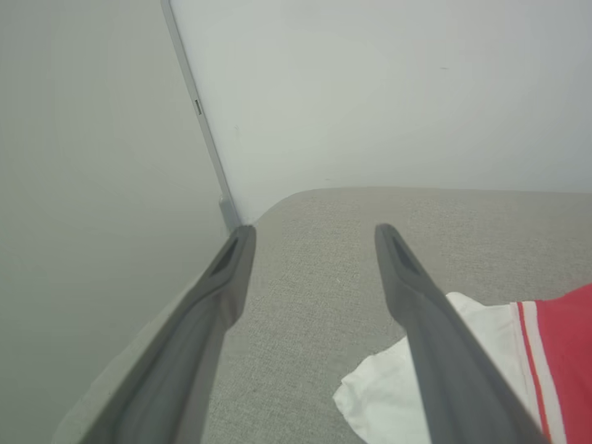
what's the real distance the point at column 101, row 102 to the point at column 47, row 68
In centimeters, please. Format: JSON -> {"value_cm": 10.2}
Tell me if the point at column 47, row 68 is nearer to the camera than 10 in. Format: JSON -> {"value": false}
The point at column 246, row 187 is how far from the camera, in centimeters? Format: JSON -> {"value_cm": 92.5}
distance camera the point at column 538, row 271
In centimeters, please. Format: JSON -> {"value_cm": 25.7}
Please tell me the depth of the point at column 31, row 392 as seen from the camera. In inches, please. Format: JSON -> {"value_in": 23.5}
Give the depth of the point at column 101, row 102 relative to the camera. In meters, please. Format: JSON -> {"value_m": 0.632}
